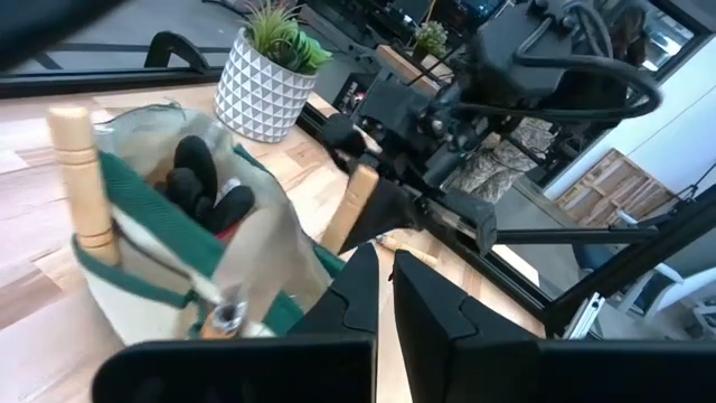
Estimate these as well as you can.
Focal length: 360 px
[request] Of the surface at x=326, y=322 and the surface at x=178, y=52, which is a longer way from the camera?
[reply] The surface at x=178, y=52.
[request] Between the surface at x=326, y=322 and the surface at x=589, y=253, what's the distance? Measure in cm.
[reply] 247.7 centimetres.
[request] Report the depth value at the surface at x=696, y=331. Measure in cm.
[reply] 289.9 centimetres.
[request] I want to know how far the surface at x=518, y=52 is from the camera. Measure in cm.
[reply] 24.2 centimetres.
